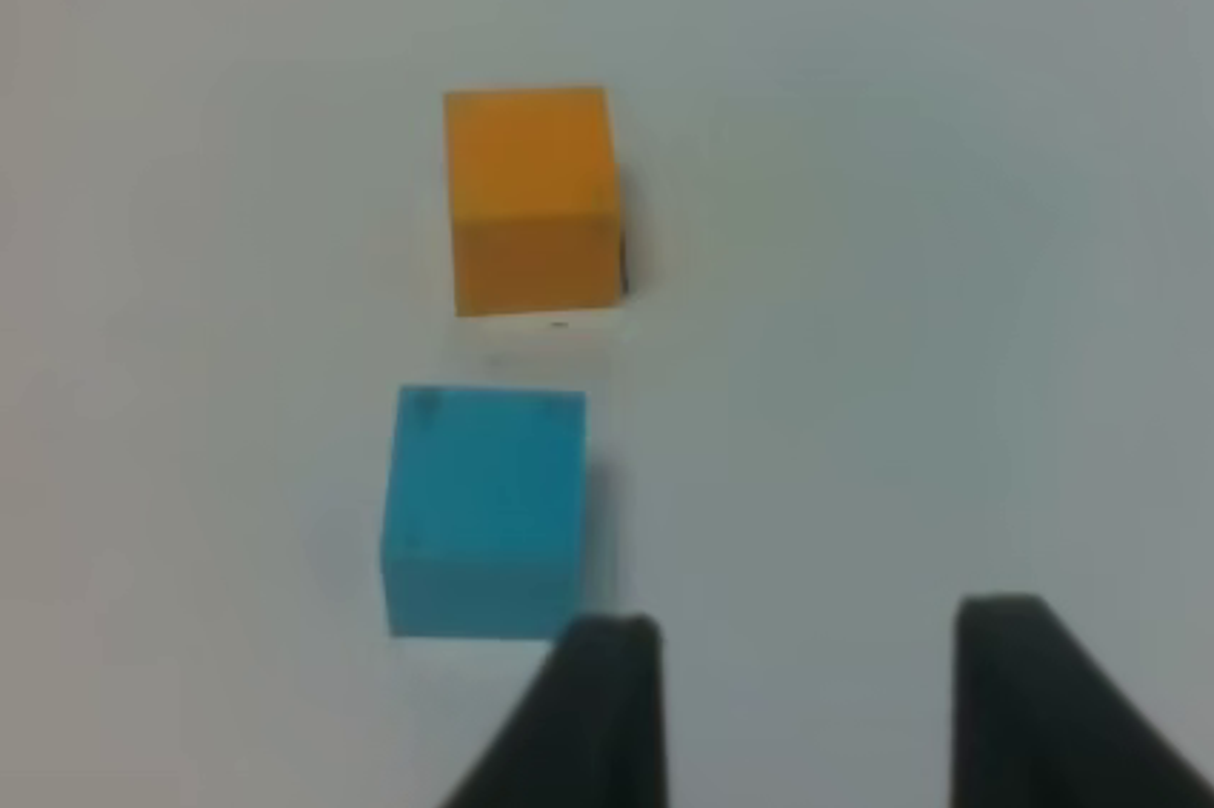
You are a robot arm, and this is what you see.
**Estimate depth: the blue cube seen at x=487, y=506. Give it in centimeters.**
35.7 centimeters

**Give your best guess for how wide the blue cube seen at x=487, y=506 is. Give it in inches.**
1.6 inches

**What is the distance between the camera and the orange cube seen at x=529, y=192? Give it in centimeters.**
40.5 centimeters

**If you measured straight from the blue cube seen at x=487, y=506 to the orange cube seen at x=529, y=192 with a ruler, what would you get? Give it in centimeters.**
8.3 centimeters

